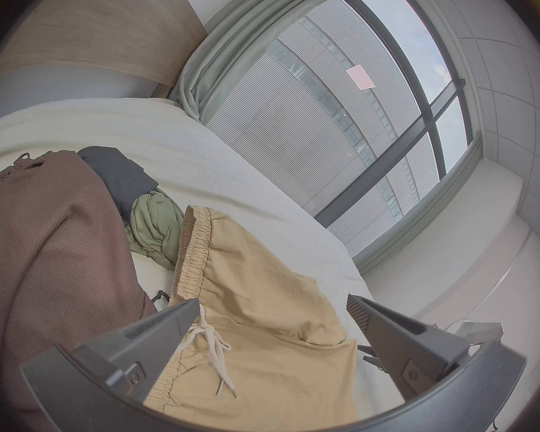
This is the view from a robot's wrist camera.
Input: how far is pixel (168, 176) from pixel (347, 181) in real life
Give it in centimeters. Just the number.
Output: 145.6
Input: Depth reading at pixel (168, 176), in centimeters? Just the number.
Output: 32.9
Input: Distance from camera: which is greater, pixel (195, 127) or pixel (205, 112)?
Output: pixel (205, 112)
Input: Would pixel (347, 181) be more than 68 centimeters from the camera in this shot? True or false?
Output: True.
